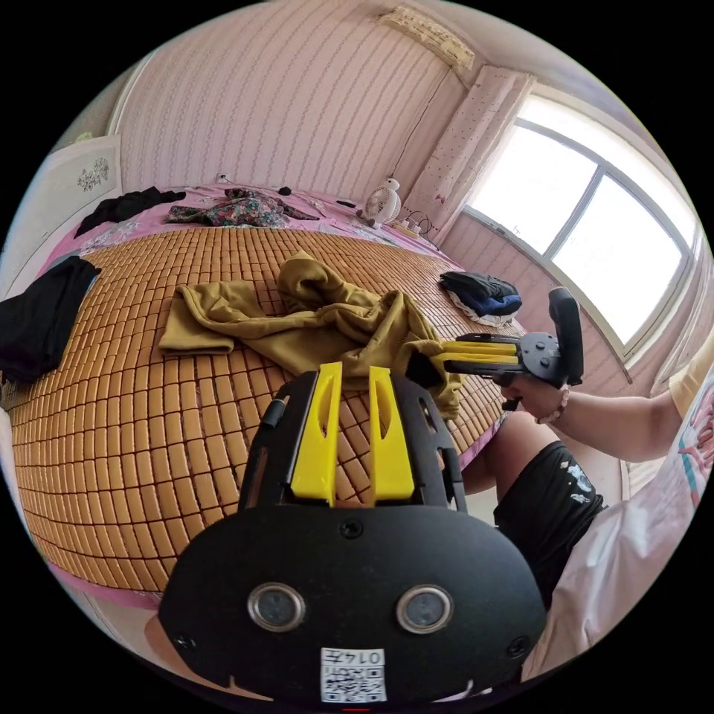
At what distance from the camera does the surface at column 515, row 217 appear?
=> roughly 128.5 cm
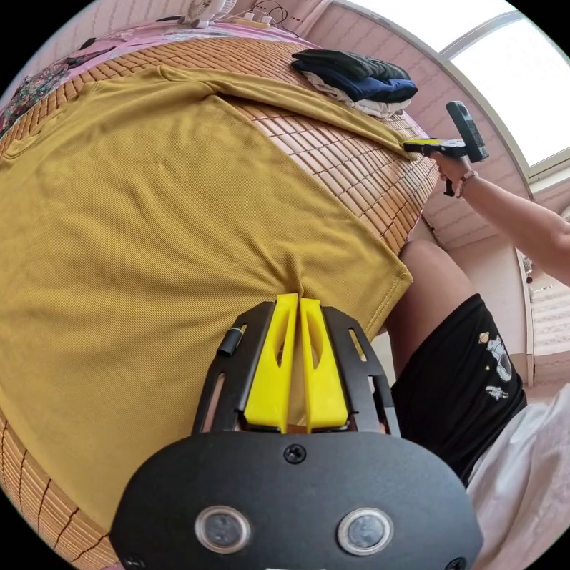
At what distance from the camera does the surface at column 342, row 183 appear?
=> roughly 25.8 cm
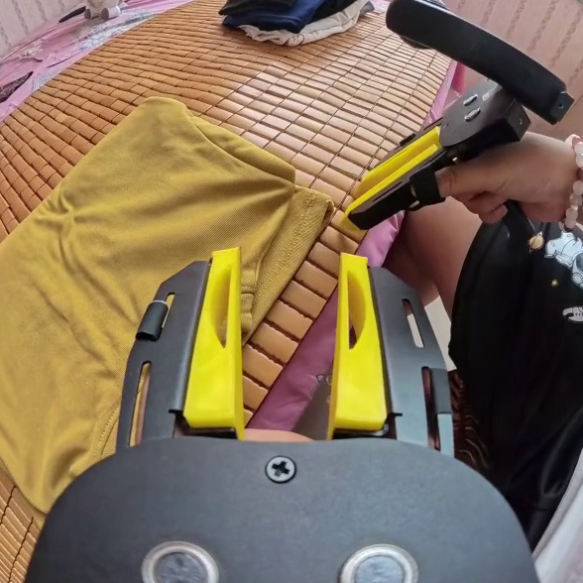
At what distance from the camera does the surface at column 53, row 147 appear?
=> roughly 32.8 cm
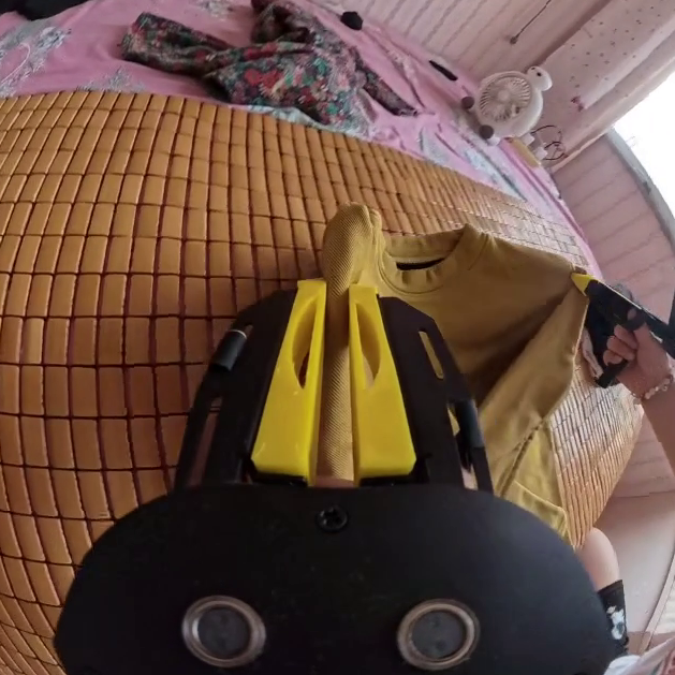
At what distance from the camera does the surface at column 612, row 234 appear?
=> roughly 116.2 cm
